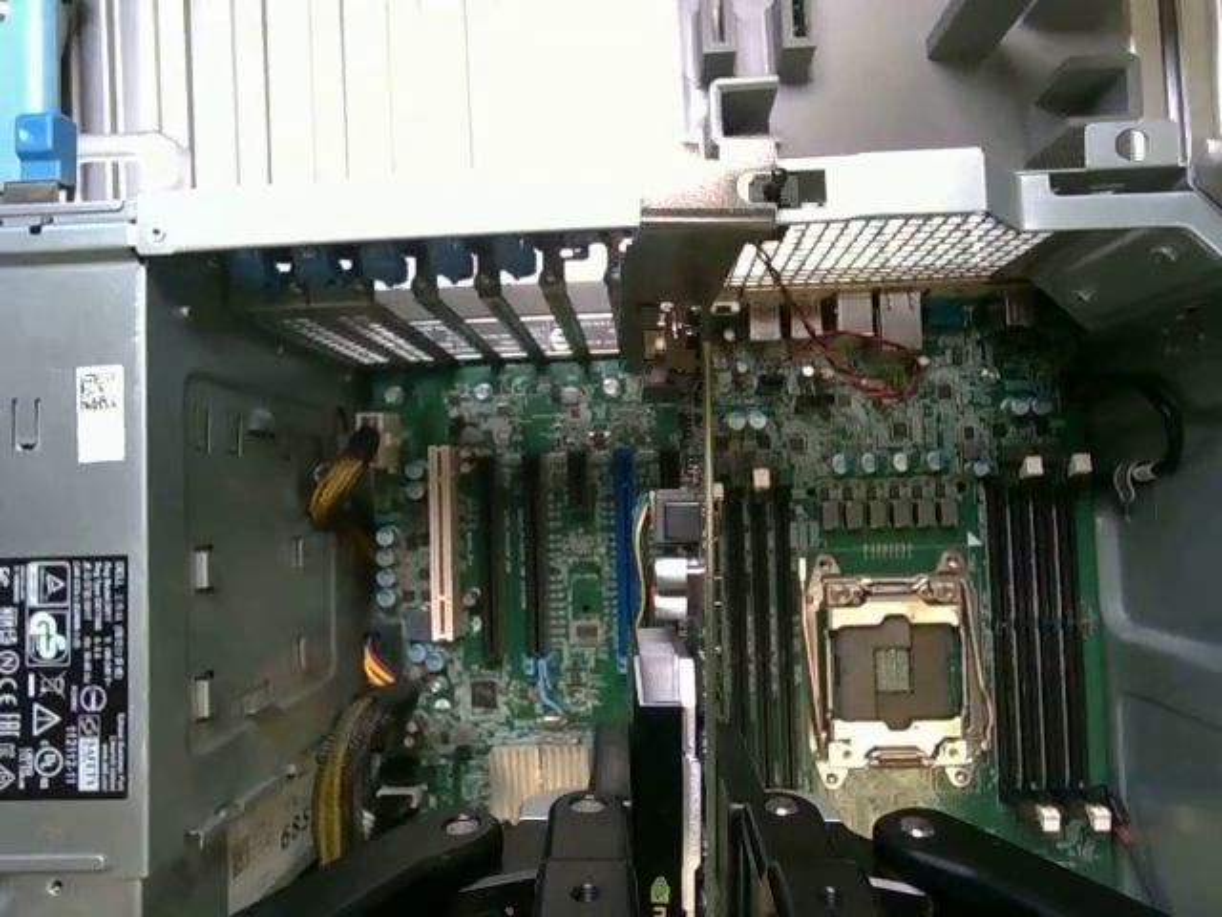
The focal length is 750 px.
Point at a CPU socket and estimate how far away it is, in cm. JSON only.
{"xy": [892, 640], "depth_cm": 32.8}
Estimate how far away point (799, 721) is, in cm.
33.0
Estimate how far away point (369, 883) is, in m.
0.08
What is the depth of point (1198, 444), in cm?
26.9
